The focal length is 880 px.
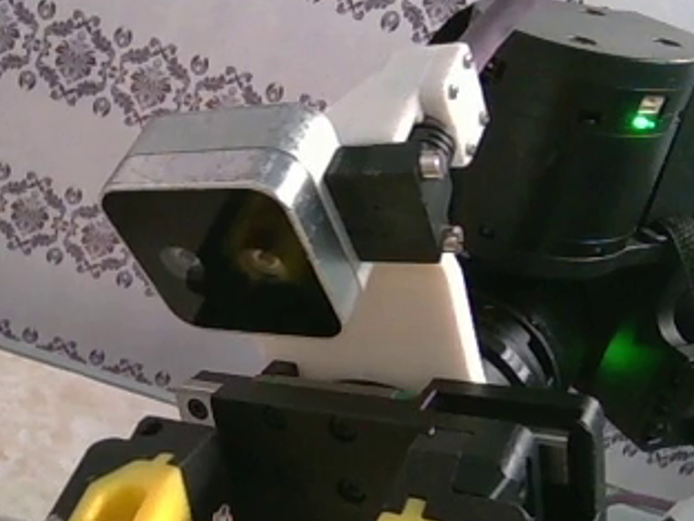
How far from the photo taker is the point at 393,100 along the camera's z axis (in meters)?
0.16

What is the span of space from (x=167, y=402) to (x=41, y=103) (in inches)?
9.89

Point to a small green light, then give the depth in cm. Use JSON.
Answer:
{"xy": [637, 120], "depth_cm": 21.4}

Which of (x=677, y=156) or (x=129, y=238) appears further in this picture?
(x=677, y=156)

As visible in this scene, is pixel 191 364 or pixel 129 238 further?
pixel 191 364

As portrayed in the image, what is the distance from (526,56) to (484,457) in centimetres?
9.8

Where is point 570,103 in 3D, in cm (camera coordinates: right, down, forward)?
(5.0, -3.6, 21.0)

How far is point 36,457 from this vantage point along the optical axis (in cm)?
53.5

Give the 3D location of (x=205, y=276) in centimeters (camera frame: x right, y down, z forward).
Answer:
(-2.8, 0.3, 16.9)

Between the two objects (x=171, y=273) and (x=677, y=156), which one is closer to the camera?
(x=171, y=273)

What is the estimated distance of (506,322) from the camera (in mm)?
235

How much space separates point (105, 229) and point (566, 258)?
521 mm

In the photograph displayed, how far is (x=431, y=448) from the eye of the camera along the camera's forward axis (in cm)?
16.5

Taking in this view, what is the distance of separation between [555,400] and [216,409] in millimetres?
72

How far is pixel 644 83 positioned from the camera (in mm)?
210

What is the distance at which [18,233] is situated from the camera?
0.68 meters

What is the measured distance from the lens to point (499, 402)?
0.18 metres

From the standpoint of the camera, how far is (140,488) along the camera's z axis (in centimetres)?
17.5
